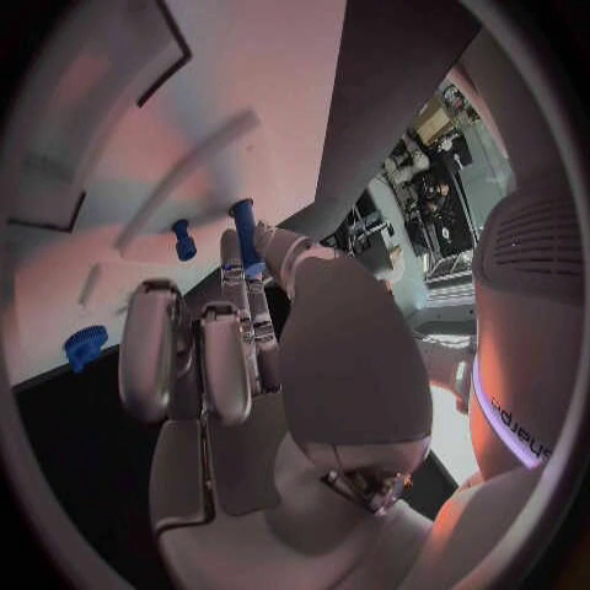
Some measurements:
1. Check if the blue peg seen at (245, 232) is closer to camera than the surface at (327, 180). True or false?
True.
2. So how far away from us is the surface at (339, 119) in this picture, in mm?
It's about 96 mm away.
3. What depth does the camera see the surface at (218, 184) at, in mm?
Approximately 91 mm.
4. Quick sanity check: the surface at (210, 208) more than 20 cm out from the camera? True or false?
False.
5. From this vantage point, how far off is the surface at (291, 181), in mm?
144 mm, roughly.
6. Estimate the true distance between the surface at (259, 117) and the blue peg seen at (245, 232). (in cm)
Straight line: 6.8 cm.
